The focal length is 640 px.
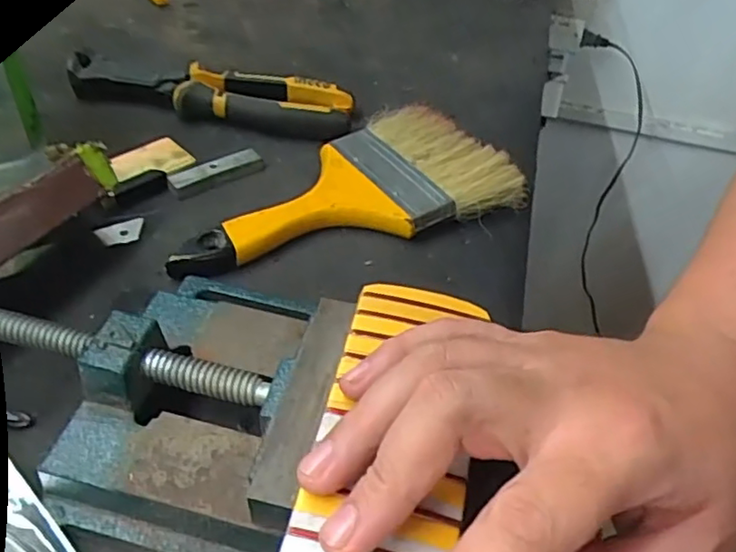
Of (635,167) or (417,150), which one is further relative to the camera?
(635,167)

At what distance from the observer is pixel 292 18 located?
60.0cm

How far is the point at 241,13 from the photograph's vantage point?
1.935 ft

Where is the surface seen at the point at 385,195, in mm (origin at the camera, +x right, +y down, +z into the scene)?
(11, -50, 396)

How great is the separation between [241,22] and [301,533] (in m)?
0.499

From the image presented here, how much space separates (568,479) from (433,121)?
0.320 m

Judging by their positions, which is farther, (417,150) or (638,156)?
(638,156)

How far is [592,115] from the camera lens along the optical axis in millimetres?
1009

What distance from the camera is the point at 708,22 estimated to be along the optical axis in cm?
97.4

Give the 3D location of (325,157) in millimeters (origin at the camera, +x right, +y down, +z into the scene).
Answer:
(-29, -80, 433)

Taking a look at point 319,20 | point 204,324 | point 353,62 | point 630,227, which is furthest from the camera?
point 630,227

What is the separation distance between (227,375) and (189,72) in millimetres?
294

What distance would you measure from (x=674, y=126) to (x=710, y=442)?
920 millimetres

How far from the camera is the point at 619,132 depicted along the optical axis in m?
1.019

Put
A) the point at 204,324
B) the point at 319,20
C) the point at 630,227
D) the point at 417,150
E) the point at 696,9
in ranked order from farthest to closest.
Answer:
the point at 630,227
the point at 696,9
the point at 319,20
the point at 417,150
the point at 204,324

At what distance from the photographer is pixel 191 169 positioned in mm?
419

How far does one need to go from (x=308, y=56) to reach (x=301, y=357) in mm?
358

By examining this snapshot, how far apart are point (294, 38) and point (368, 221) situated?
0.262 m

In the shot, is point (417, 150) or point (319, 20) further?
point (319, 20)

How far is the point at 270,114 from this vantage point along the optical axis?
459 millimetres

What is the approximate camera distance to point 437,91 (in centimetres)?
55.1

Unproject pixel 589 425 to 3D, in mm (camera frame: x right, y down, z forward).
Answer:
(68, 46, 197)

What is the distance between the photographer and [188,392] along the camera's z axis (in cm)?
26.8
